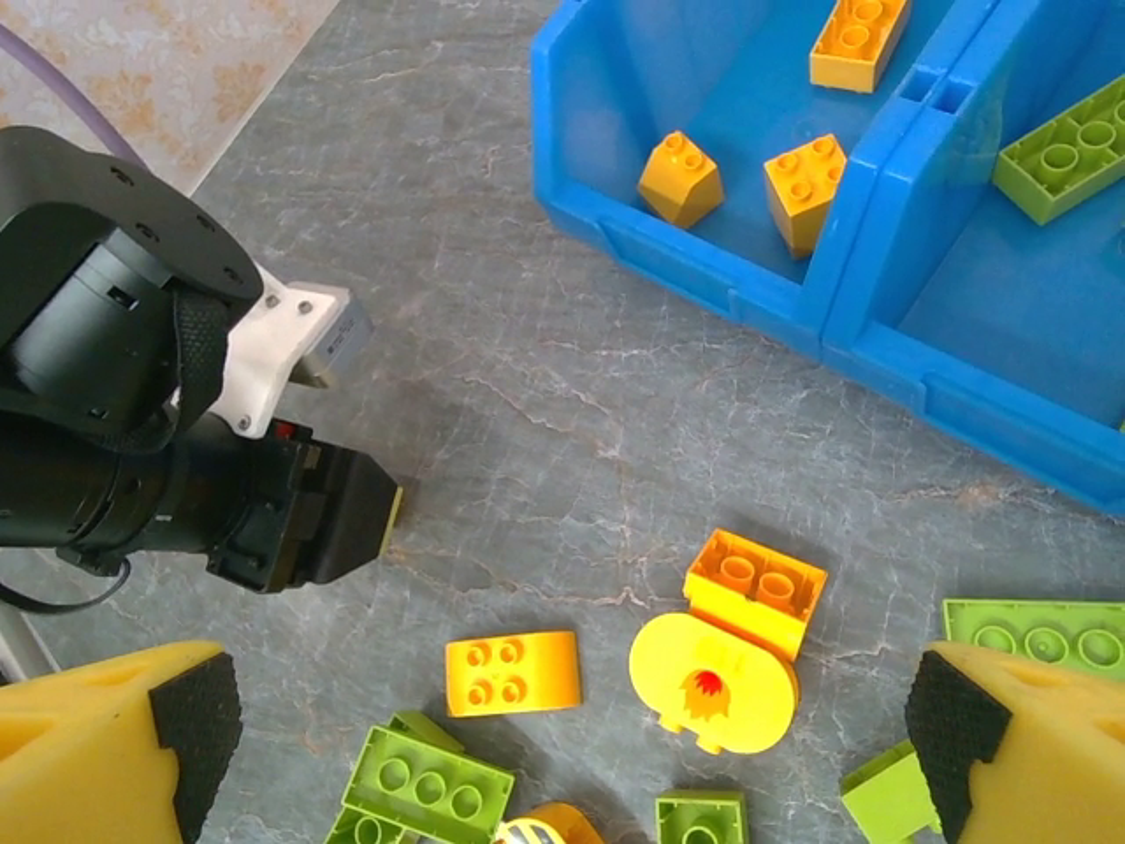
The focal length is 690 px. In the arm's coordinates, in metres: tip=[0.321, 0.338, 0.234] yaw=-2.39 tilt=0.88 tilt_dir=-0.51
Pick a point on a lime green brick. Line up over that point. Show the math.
Lime green brick: pixel (1080, 637)
Where the gripper would land: (743, 677)
Offset right in the picture ≈ 0.116 m
Offset up in the picture ≈ 0.012 m
Picture right, in the arm's axes = (cos(yaw), sin(yaw)) = (cos(-2.39), sin(-2.39)) = (-0.731, -0.683)
Picture up, in the arm's axes = (-sin(yaw), cos(yaw)) = (0.683, -0.731)
Move = offset right × picture right + offset up × picture up = 0.116 × (-0.731, -0.683) + 0.012 × (0.683, -0.731) = (-0.077, -0.088) m
New position = tip + move = (0.321, 0.338) + (-0.077, -0.088) = (0.244, 0.250) m
Distance to move = √((-0.077)² + (-0.088)²) = 0.117 m
Lined up to begin with (within 0.02 m)? 0.117 ≥ 0.02, so no
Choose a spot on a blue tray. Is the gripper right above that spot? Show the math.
Blue tray: pixel (978, 315)
Where the gripper would land: (743, 677)
Offset right in the picture ≈ 0.110 m
Offset up in the picture ≈ 0.145 m
Picture right, in the arm's axes = (cos(yaw), sin(yaw)) = (cos(-2.39), sin(-2.39)) = (-0.731, -0.683)
Picture up, in the arm's axes = (-sin(yaw), cos(yaw)) = (0.683, -0.731)
Move = offset right × picture right + offset up × picture up = 0.110 × (-0.731, -0.683) + 0.145 × (0.683, -0.731) = (0.019, -0.181) m
New position = tip + move = (0.321, 0.338) + (0.019, -0.181) = (0.340, 0.157) m
Distance to move = √(0.019² + (-0.181)²) = 0.182 m
Lined up (within 0.02 m)? 0.182 ≥ 0.02, so no
